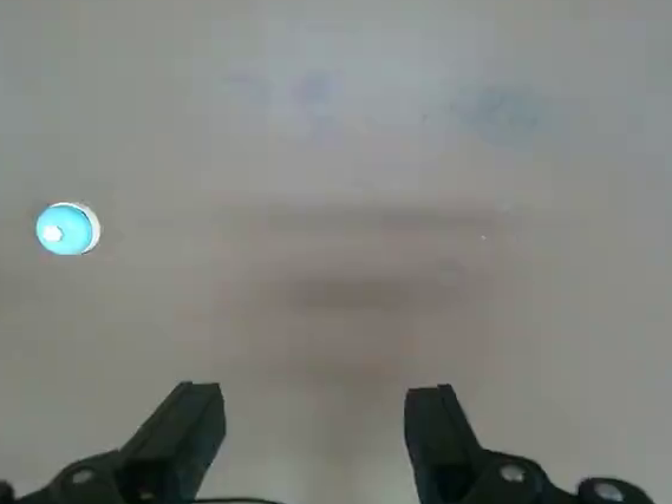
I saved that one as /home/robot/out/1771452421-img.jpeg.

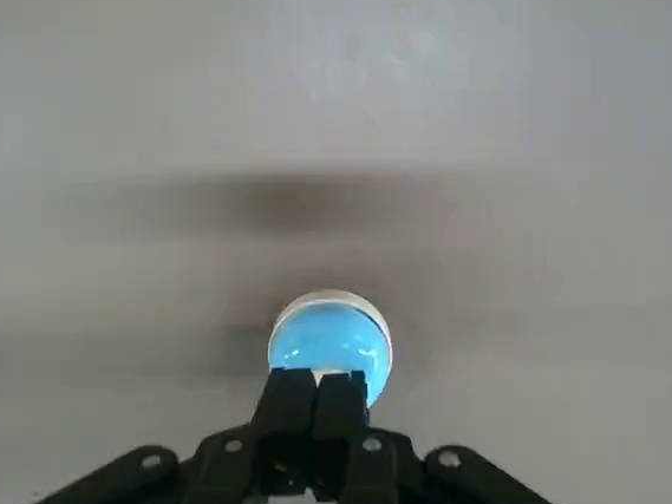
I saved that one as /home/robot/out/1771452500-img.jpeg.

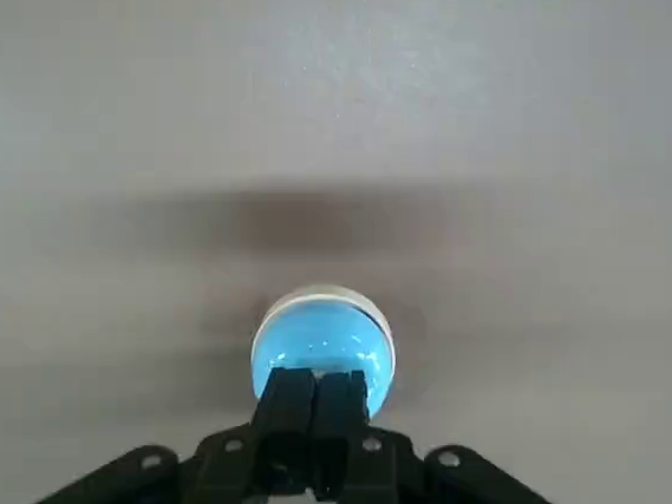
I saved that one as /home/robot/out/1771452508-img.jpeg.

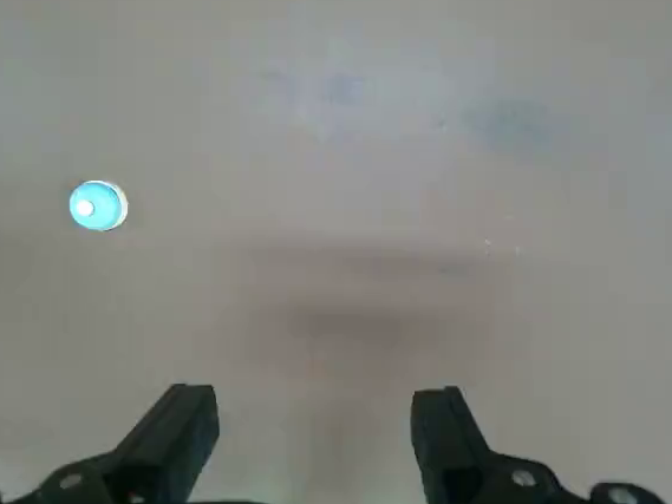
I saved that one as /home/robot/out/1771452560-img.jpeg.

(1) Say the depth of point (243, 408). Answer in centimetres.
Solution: About 64.1 cm
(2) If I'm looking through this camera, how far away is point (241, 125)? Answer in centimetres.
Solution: About 55.9 cm
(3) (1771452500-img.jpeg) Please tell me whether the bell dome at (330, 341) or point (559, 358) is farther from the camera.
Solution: Point (559, 358)
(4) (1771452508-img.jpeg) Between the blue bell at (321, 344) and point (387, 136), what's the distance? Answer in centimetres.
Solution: About 8.8 cm
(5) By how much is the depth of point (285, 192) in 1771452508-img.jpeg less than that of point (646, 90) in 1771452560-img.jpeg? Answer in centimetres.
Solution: 33.7 cm
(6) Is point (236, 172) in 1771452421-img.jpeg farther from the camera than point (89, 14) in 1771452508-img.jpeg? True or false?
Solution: True
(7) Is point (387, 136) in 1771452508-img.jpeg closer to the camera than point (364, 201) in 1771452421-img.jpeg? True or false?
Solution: True
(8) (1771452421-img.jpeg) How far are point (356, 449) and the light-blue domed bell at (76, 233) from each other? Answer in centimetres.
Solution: About 44.8 cm
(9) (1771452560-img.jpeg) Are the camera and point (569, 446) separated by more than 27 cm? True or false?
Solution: True
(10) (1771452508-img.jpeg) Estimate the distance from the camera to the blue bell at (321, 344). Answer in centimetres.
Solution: About 17.6 cm
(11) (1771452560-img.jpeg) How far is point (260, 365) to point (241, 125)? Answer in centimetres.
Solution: About 31.6 cm
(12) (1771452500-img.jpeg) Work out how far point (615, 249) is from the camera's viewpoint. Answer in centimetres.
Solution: About 22.3 cm
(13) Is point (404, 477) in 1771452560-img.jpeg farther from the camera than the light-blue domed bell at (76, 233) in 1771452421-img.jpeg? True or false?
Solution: True
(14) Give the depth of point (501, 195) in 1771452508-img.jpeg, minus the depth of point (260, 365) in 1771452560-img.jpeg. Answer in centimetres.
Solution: -43.4 cm
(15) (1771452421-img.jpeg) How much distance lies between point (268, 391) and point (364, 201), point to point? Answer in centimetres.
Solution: About 28.1 cm
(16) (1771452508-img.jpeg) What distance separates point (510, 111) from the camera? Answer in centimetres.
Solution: About 18.3 cm
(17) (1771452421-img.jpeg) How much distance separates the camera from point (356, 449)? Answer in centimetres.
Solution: About 62.5 cm
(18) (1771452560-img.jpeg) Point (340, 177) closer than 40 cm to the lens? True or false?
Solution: False
